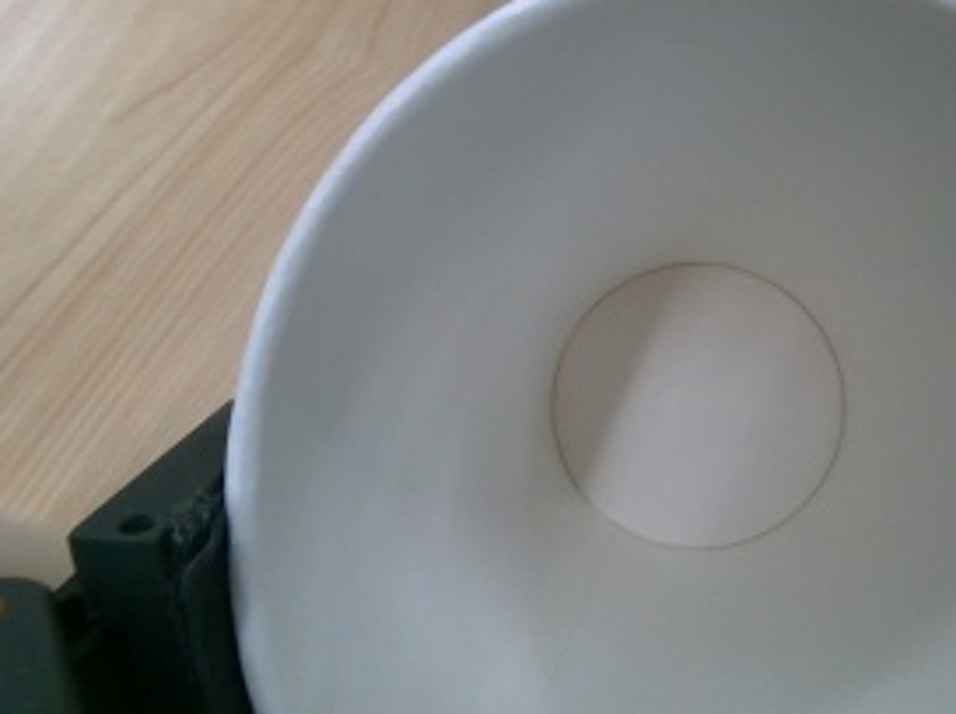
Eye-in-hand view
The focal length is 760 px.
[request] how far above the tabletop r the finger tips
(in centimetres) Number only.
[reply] 8.6
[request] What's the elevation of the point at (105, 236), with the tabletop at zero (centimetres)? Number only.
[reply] 0.0
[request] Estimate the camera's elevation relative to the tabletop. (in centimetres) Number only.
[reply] 19.4
